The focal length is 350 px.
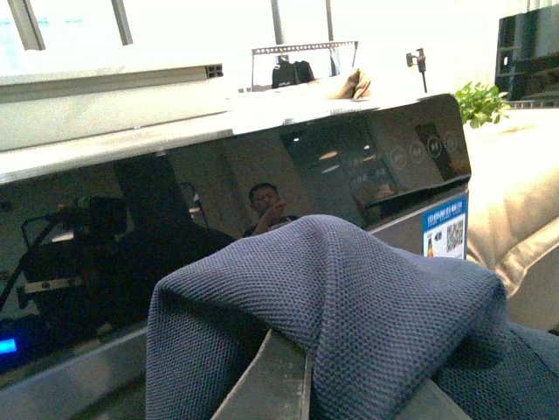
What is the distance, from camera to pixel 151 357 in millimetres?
94

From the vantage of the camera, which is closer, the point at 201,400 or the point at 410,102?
the point at 201,400

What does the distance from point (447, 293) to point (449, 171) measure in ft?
1.00

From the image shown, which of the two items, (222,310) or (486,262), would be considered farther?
(486,262)

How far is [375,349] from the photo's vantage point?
6.1cm

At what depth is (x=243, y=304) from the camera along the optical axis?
0.07 metres

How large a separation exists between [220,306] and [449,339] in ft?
0.16

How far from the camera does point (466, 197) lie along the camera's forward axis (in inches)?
14.02

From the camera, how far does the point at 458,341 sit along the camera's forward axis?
0.212 ft

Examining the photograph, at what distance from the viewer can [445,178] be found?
33.6 cm

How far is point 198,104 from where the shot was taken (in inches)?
26.33

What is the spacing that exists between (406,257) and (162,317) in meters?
0.07

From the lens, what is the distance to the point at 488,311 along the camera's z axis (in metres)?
0.07

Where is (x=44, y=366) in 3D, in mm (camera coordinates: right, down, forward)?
(-114, 73, 168)

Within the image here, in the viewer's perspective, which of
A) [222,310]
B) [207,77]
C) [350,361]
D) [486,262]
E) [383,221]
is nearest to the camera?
[350,361]

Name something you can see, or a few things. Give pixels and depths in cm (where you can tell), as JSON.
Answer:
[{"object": "knit garment", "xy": [349, 325], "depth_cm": 6.3}, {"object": "green plant", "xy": [480, 100]}, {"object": "beige cushioned seat", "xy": [524, 211]}]

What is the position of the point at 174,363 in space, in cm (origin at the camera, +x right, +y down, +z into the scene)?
(-2.7, 3.9, 9.1)
